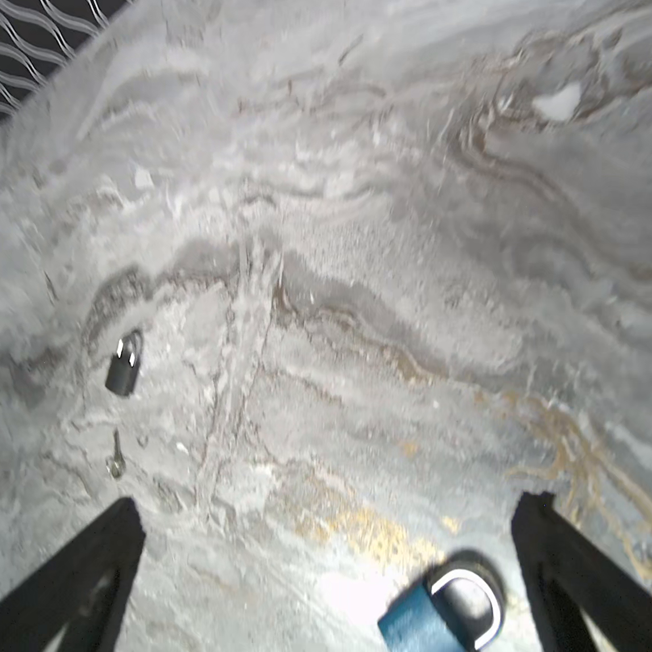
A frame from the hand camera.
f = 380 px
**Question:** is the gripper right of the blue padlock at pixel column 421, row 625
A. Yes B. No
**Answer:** B. No

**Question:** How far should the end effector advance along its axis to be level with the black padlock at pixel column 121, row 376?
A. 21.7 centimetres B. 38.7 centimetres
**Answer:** A. 21.7 centimetres

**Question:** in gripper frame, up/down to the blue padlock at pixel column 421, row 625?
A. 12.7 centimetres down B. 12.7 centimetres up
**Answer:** A. 12.7 centimetres down

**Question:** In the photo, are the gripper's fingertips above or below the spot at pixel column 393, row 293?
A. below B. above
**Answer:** A. below

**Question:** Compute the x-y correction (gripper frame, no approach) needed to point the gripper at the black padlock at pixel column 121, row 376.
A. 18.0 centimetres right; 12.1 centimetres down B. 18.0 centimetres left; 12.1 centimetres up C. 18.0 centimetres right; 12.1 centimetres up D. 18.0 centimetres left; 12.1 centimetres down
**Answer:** D. 18.0 centimetres left; 12.1 centimetres down

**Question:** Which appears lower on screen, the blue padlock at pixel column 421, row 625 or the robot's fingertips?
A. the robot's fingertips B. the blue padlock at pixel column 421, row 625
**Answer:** B. the blue padlock at pixel column 421, row 625

